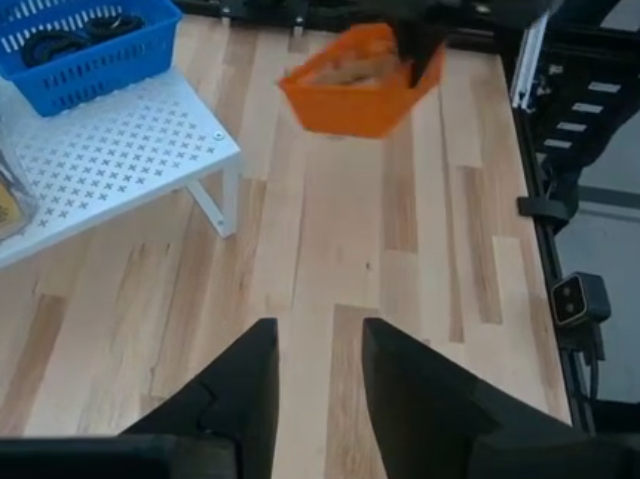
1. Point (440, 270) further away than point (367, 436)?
Yes
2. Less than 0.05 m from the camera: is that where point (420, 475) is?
No
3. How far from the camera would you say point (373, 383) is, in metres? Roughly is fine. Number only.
0.10
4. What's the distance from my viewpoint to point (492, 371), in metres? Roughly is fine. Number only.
0.49
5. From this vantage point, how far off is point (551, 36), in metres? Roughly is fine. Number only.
0.77
